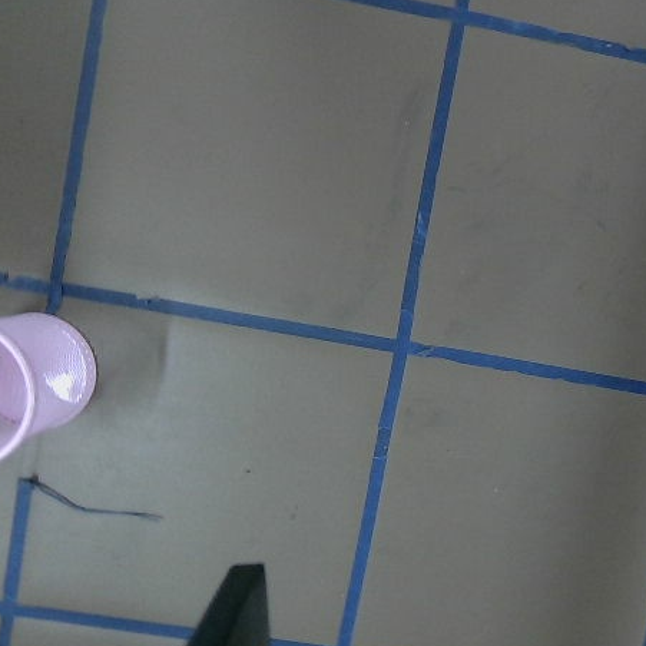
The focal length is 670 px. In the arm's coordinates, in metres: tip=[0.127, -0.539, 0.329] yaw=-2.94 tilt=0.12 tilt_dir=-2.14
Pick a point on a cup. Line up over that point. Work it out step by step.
Cup: pixel (26, 370)
Where the gripper would land: (395, 403)
Gap right in the picture ≈ -0.213 m
Gap up in the picture ≈ 0.037 m
Picture right, in the arm's axes = (cos(yaw), sin(yaw)) = (cos(-2.94), sin(-2.94)) = (-0.980, -0.200)
Picture up, in the arm's axes = (-sin(yaw), cos(yaw)) = (0.200, -0.980)
Move = gap right · picture right + gap up · picture up = -0.213 · (-0.980, -0.200) + 0.037 · (0.200, -0.980) = (0.216, 0.006) m
New position = tip + move = (0.127, -0.539) + (0.216, 0.006) = (0.343, -0.533) m
Length of the move = √(0.216² + 0.006²) = 0.216 m
Lined up before moving (within 0.02 m)? 0.216 ≥ 0.02, so no
